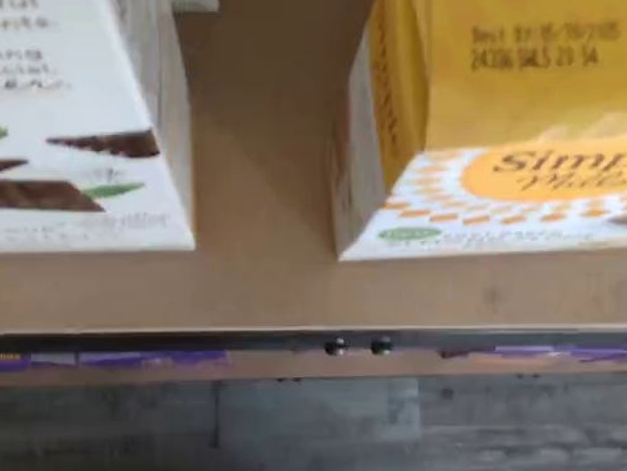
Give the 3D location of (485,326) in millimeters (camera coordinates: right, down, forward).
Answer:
(64, 34, 280)

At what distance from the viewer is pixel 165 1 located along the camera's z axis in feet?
0.603

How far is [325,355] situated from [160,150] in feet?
2.580

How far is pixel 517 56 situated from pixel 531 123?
0.013 meters

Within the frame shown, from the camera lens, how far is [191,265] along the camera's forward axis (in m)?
0.276

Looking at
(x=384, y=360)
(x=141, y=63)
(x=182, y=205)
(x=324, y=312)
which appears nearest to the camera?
(x=141, y=63)

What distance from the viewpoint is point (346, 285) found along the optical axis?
0.279 metres

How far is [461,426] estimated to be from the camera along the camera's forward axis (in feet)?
3.223

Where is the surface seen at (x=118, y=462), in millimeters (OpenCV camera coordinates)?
(-247, 287, 939)

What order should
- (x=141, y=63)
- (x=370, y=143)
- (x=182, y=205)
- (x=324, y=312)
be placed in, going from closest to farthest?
(x=141, y=63) < (x=370, y=143) < (x=182, y=205) < (x=324, y=312)

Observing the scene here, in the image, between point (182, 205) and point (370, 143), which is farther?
point (182, 205)

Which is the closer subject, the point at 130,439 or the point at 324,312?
the point at 324,312

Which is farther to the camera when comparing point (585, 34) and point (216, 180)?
point (216, 180)

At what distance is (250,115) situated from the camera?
0.290 m

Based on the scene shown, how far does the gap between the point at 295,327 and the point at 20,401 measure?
0.786 m

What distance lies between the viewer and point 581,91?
15.3 centimetres

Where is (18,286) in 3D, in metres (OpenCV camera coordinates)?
(-0.106, 0.018, 0.269)

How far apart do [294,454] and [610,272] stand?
733mm

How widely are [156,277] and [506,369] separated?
29.42 inches

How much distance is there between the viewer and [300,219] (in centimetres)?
28.3

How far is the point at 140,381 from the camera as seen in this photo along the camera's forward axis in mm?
961

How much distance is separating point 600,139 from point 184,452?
2.866ft

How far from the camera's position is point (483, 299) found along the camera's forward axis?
28.2 centimetres
